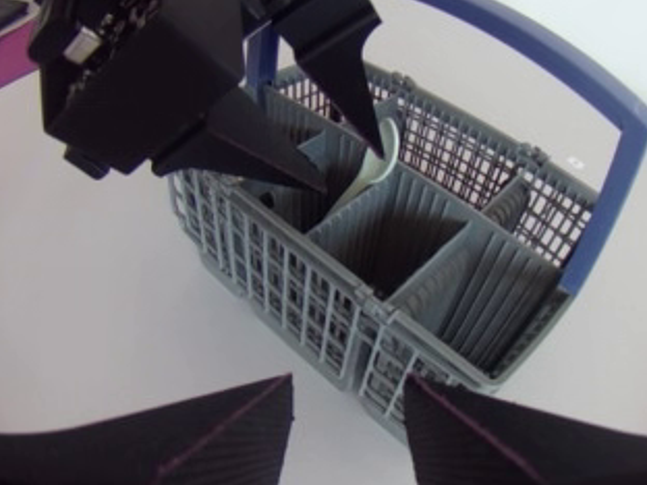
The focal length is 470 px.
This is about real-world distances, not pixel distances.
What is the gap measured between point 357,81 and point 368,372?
13.4cm

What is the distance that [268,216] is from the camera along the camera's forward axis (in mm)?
218

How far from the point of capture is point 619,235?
0.385m

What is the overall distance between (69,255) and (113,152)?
0.282m

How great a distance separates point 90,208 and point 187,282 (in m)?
0.130

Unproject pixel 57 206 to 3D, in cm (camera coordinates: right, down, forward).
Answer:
(-24.2, -3.5, 37.9)

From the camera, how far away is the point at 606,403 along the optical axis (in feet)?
0.904

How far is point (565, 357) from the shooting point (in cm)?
30.0

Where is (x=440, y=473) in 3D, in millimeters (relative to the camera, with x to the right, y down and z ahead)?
(21, 42, 77)

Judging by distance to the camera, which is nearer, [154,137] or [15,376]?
[154,137]

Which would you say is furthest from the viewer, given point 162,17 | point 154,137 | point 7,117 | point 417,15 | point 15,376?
point 417,15

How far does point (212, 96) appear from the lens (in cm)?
10.0

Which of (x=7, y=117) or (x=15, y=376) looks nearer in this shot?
(x=15, y=376)

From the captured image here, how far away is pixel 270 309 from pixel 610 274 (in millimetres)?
290

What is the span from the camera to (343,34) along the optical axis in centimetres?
14.2

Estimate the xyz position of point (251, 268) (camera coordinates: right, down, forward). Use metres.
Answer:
(-0.039, 0.014, 0.255)

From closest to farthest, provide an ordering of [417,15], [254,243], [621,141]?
[621,141]
[254,243]
[417,15]

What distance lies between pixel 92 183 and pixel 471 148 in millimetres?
328

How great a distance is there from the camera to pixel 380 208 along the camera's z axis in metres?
0.254

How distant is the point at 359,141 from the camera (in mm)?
258

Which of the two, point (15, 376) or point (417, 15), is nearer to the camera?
point (15, 376)

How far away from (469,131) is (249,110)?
5.92 inches

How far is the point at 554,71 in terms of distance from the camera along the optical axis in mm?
146
